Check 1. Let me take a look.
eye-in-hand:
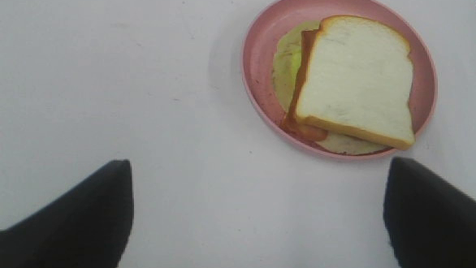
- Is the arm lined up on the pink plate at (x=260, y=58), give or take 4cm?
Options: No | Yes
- No
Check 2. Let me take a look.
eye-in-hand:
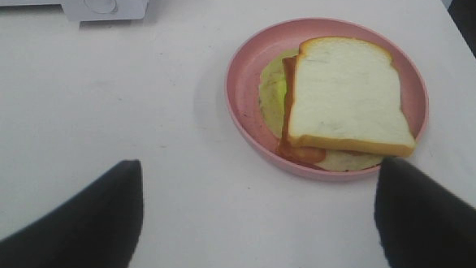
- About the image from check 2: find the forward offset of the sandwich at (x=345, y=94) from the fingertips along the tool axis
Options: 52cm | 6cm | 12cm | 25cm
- 25cm
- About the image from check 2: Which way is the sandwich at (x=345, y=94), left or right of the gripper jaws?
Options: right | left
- right
